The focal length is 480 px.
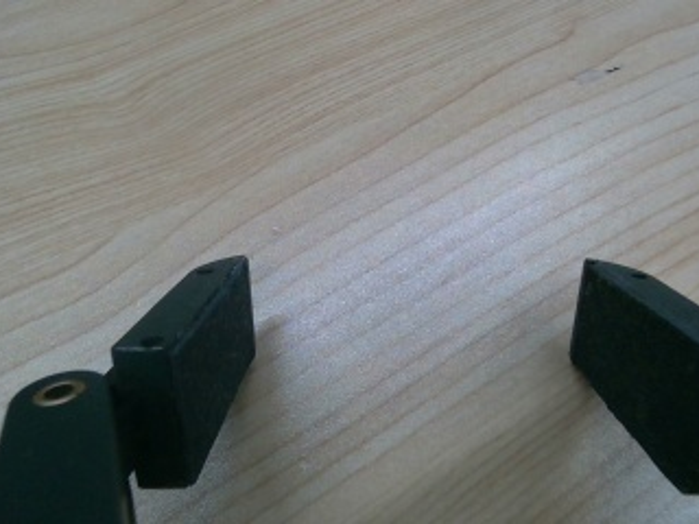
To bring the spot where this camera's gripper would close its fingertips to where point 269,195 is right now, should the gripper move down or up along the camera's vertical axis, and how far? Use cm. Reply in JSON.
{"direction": "up", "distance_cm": 3.3}

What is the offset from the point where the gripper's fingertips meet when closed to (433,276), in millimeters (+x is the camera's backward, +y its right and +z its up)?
(-60, 17, 2)

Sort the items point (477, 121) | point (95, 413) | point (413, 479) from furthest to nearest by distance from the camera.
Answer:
point (477, 121) > point (413, 479) > point (95, 413)

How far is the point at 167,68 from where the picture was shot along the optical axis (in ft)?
0.736

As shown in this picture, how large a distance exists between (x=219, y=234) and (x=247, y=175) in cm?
2.8

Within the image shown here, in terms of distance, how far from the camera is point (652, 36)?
220 millimetres

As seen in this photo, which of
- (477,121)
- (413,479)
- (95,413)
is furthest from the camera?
(477,121)

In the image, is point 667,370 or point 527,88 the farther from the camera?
point 527,88

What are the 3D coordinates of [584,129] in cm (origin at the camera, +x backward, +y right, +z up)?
(-19.3, 9.8, 5.5)

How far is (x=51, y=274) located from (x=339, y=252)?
98 millimetres

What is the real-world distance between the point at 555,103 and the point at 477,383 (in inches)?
4.91

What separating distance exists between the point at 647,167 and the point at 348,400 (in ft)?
0.490

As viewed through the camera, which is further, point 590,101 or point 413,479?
point 590,101

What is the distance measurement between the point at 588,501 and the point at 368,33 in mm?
207

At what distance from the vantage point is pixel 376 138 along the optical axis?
0.197m

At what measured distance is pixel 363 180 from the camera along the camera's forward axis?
19.7 cm

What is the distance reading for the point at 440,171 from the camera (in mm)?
187

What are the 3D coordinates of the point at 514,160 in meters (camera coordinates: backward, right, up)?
(-0.188, 0.066, 0.041)

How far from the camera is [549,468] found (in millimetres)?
142

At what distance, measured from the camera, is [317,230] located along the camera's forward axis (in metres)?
0.180

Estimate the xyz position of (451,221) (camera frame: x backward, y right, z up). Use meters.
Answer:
(-0.180, 0.039, 0.015)

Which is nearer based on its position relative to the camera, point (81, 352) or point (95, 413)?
point (95, 413)

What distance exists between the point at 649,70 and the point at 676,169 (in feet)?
0.170

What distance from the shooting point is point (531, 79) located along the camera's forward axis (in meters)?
0.203

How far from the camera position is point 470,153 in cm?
19.0

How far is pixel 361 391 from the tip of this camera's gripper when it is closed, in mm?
54

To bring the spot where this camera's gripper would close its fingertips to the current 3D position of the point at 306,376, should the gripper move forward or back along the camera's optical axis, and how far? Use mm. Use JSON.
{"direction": "forward", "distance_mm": 42}
